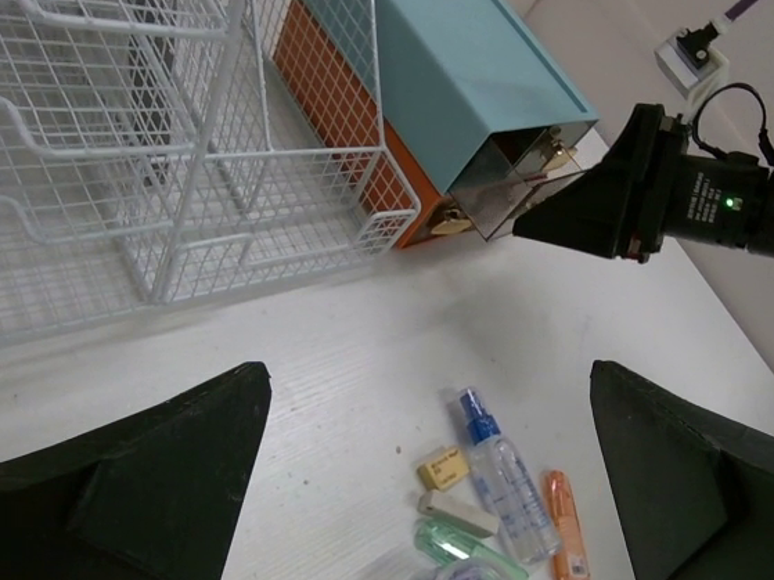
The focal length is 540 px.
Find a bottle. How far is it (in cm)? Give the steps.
Pixel: (508, 493)
Opposite edges: (461, 393), (541, 560)
Apparent size = sqrt((541 - 461)**2 + (560 - 393)**2) = 185 px
Actual size ~ 13.0 cm
Distance from the camera = focal length * actual size / apparent size = 540 * 13.0 / 185 = 37.9 cm
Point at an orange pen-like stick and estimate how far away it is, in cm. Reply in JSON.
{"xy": [571, 562], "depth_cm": 39.4}
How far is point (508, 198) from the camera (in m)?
0.408
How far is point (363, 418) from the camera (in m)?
0.383
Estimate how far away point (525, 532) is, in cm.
37.7
